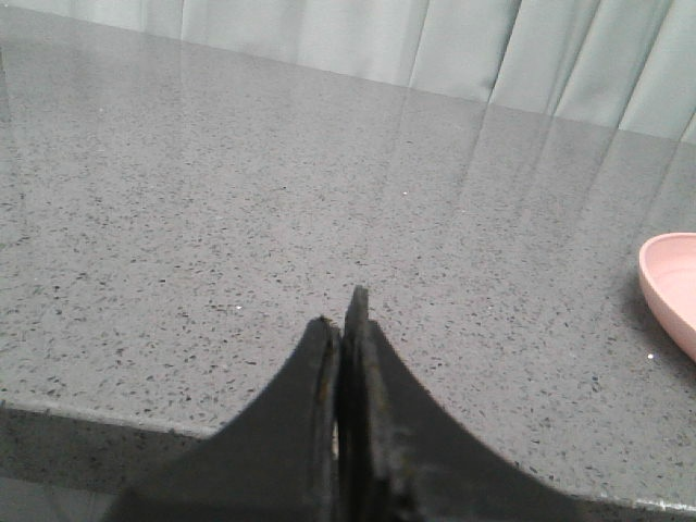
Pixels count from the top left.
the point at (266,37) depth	28.7 inches.
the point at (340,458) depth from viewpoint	4.1 inches.
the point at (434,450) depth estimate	2.7 inches.
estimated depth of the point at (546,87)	29.3 inches.
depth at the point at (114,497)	7.6 inches.
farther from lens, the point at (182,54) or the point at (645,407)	The point at (182,54).
